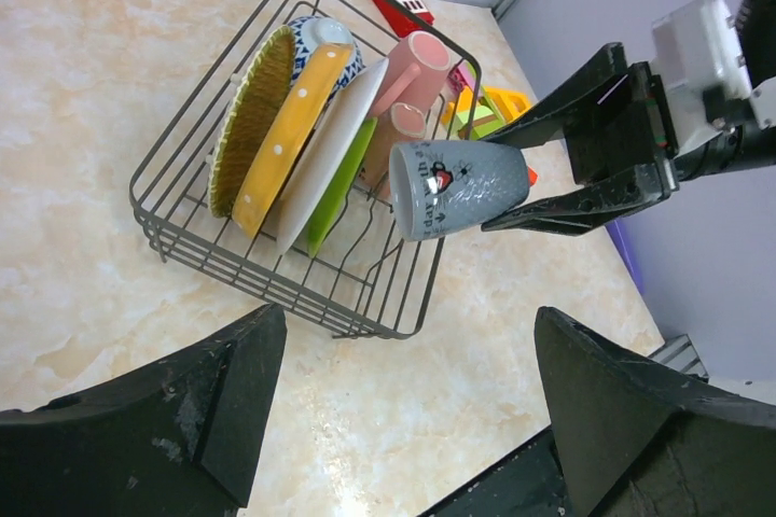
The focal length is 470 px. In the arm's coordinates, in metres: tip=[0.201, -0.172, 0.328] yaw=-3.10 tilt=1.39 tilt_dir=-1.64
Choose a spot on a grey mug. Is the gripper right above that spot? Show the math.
Grey mug: at (457, 178)
Going straight down, the gripper lands at: (222, 435)
Offset right in the picture ≈ 0.078 m
Offset up in the picture ≈ 0.133 m
Picture right, in the arm's axes = (cos(yaw), sin(yaw)) = (cos(-3.10), sin(-3.10)) = (-0.999, -0.042)
Picture up, in the arm's axes = (-sin(yaw), cos(yaw)) = (0.042, -0.999)
Move = offset right * picture right + offset up * picture up = 0.078 * (-0.999, -0.042) + 0.133 * (0.042, -0.999) = (-0.072, -0.136) m
Goal = tip + move = (0.201, -0.172) + (-0.072, -0.136) = (0.129, -0.308) m
Distance to move = sqrt((-0.072)^2 + (-0.136)^2) = 0.154 m
Lined up (within 0.02 m)? 0.154 >= 0.02, so no
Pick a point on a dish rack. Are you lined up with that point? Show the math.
Dish rack: at (359, 290)
Going straight down, the gripper lands at: (222, 435)
Offset right in the picture ≈ 0.118 m
Offset up in the picture ≈ 0.160 m
Picture right, in the arm's axes = (cos(yaw), sin(yaw)) = (cos(-3.10), sin(-3.10)) = (-0.999, -0.042)
Picture up, in the arm's axes = (-sin(yaw), cos(yaw)) = (0.042, -0.999)
Move = offset right * picture right + offset up * picture up = 0.118 * (-0.999, -0.042) + 0.160 * (0.042, -0.999) = (-0.111, -0.165) m
Goal = tip + move = (0.201, -0.172) + (-0.111, -0.165) = (0.090, -0.337) m
Distance to move = sqrt((-0.111)^2 + (-0.165)^2) = 0.199 m
Lined up (within 0.02 m)? 0.199 >= 0.02, so no
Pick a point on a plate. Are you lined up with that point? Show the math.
Plate: at (302, 108)
Going straight down, the gripper lands at: (222, 435)
Offset right in the picture ≈ -0.015 m (as if seen from straight overhead; perspective puts the point's pixel right of the landing spot)
Offset up in the picture ≈ 0.199 m
Picture right, in the arm's axes = (cos(yaw), sin(yaw)) = (cos(-3.10), sin(-3.10)) = (-0.999, -0.042)
Picture up, in the arm's axes = (-sin(yaw), cos(yaw)) = (0.042, -0.999)
Move = offset right * picture right + offset up * picture up = -0.015 * (-0.999, -0.042) + 0.199 * (0.042, -0.999) = (0.023, -0.198) m
Goal = tip + move = (0.201, -0.172) + (0.023, -0.198) = (0.224, -0.370) m
Distance to move = sqrt(0.023^2 + (-0.198)^2) = 0.199 m
Lined up (within 0.02 m)? 0.199 >= 0.02, so no
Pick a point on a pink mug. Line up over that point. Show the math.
Pink mug: at (400, 124)
Going straight down, the gripper lands at: (222, 435)
Offset right in the picture ≈ 0.105 m
Offset up in the picture ≈ 0.302 m
Picture right, in the arm's axes = (cos(yaw), sin(yaw)) = (cos(-3.10), sin(-3.10)) = (-0.999, -0.042)
Picture up, in the arm's axes = (-sin(yaw), cos(yaw)) = (0.042, -0.999)
Move = offset right * picture right + offset up * picture up = 0.105 * (-0.999, -0.042) + 0.302 * (0.042, -0.999) = (-0.092, -0.306) m
Goal = tip + move = (0.201, -0.172) + (-0.092, -0.306) = (0.109, -0.478) m
Distance to move = sqrt((-0.092)^2 + (-0.306)^2) = 0.320 m
Lined up before moving (within 0.02 m)? 0.320 >= 0.02, so no
